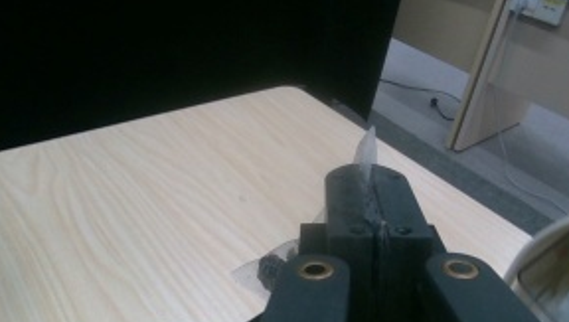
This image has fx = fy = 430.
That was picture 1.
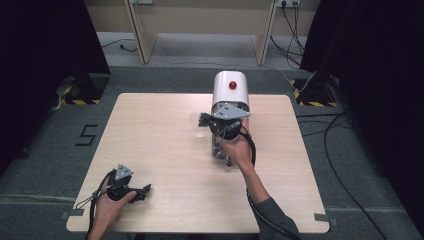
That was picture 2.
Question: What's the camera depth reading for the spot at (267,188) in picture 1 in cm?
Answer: Approximately 43 centimetres.

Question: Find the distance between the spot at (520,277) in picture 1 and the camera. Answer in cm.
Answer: Approximately 14 centimetres.

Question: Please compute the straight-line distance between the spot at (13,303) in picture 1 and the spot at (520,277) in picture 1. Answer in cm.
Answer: Approximately 33 centimetres.

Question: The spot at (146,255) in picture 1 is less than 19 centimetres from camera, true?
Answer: No.

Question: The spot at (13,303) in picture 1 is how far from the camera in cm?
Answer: Approximately 31 centimetres.

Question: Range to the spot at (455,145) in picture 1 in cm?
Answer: Approximately 165 centimetres.

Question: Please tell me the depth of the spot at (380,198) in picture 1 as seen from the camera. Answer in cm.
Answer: Approximately 10 centimetres.

